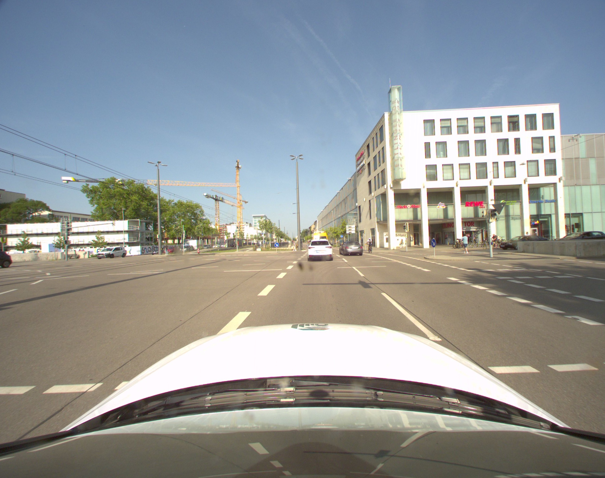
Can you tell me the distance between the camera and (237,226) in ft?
118

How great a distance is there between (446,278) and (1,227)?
398ft

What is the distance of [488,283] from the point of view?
7.36 meters

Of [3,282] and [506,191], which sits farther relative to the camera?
[506,191]

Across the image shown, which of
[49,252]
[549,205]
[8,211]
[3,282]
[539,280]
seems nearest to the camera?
[539,280]

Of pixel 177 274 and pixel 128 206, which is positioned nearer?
pixel 177 274

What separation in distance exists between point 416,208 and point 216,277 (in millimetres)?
36822

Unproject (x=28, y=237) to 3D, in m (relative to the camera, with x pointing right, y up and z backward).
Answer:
(-68.47, 0.19, -55.72)

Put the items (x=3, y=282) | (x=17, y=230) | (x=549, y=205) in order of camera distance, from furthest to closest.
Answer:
(x=17, y=230), (x=549, y=205), (x=3, y=282)

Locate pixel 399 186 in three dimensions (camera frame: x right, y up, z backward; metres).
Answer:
(14.32, 7.77, -34.92)

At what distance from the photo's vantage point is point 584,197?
123 feet

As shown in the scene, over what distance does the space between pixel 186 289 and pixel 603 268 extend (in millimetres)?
16767

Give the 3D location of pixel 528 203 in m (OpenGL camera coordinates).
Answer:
(33.60, 5.17, -34.37)

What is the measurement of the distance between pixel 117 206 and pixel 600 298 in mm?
83026

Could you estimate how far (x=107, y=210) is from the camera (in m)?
65.3

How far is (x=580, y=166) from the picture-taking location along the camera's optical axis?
37534 millimetres

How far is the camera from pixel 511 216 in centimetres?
3763

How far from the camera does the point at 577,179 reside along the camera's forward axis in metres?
37.5

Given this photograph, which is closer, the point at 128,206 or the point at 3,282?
the point at 3,282

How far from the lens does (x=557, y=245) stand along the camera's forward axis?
47.3 feet

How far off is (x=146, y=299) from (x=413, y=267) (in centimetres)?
1104

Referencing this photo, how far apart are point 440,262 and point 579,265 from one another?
5751 mm

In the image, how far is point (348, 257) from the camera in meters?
18.8
